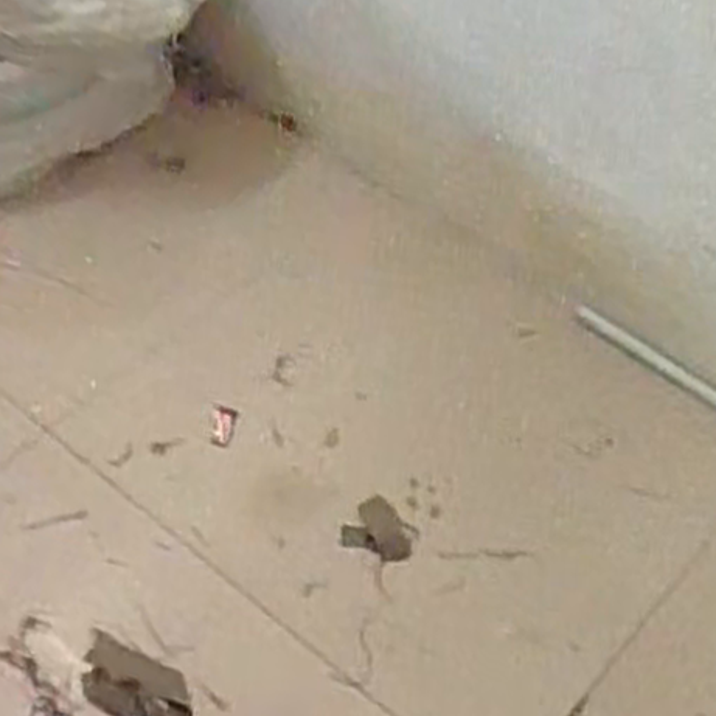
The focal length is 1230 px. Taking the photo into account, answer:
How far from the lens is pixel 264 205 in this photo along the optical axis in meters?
1.446

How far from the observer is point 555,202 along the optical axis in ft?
4.358

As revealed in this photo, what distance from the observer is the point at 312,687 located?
3.570 feet

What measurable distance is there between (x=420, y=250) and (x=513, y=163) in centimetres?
15.1

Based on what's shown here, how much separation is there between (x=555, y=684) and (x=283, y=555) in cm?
28.2

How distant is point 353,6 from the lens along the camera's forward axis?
1.377 metres

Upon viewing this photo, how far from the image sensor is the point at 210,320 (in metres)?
1.376

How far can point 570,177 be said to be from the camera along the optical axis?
1301mm

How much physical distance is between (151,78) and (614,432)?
0.643m

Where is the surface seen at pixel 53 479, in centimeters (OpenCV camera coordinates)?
(-30.1, 12.0, 120.9)

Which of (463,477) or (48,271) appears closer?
(463,477)

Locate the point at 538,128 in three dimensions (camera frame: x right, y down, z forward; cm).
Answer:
(18.9, -24.1, 129.7)

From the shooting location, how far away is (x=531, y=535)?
122.3cm

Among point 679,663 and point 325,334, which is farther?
point 325,334

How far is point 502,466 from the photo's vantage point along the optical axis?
4.127 ft

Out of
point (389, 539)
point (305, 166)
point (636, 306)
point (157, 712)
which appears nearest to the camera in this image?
point (157, 712)

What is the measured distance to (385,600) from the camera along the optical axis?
1.157 m

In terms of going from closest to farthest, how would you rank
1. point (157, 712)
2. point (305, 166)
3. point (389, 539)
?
point (157, 712) → point (389, 539) → point (305, 166)

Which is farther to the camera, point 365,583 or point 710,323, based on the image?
point 710,323

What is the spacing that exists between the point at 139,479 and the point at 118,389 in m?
0.125

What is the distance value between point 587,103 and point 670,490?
404 millimetres

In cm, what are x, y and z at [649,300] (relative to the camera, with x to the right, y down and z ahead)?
(31.2, -6.1, 131.6)

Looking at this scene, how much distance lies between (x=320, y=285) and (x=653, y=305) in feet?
1.206
